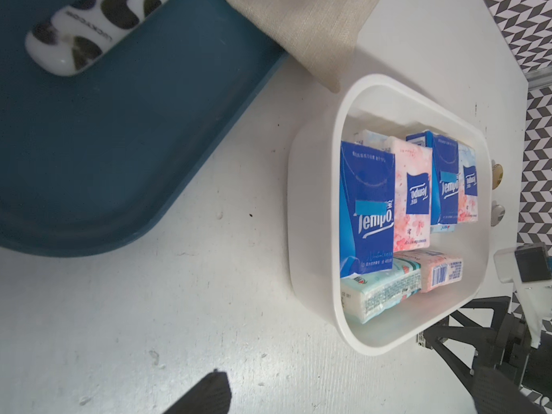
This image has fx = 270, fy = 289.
the storage box @ x=306, y=226 distance from viewpoint = 6.6 in
blue tray (x, y) = x=100, y=155
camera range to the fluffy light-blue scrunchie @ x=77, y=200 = no fluffy light-blue scrunchie in view
the surface at x=110, y=391 camera depth = 5.8 in
